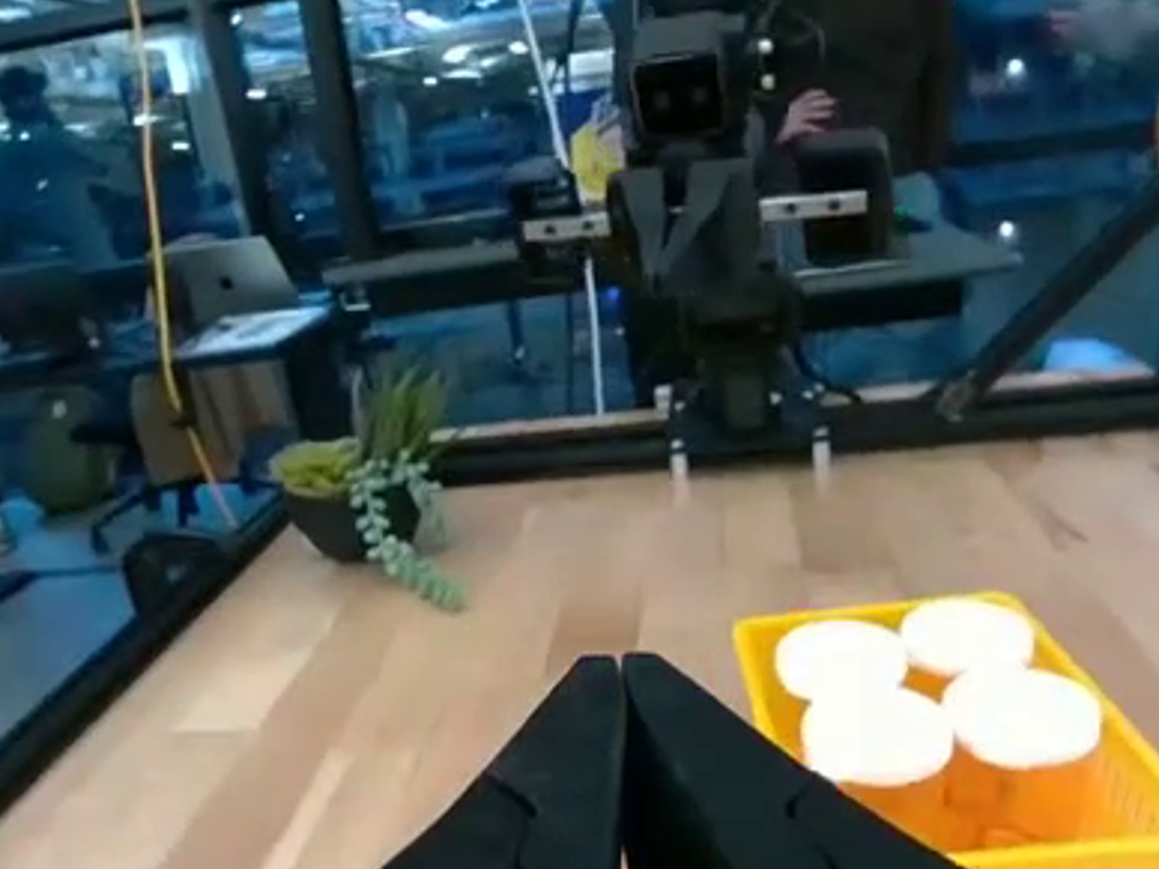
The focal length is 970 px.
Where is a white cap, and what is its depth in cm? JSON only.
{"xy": [840, 658], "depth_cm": 35.7}
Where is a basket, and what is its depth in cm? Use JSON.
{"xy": [1145, 822], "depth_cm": 28.2}
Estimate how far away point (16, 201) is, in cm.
343.9
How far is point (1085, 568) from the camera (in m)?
0.527
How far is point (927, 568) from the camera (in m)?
0.554
